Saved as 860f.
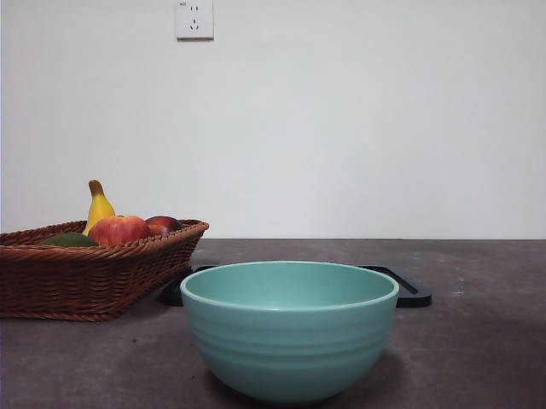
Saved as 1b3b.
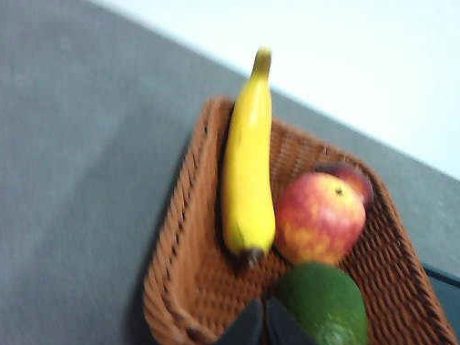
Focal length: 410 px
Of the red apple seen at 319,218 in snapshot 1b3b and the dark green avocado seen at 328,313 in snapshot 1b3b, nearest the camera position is the dark green avocado.
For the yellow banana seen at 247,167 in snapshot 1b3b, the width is 38 mm.
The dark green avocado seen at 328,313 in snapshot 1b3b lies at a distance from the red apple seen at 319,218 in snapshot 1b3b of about 87 mm.
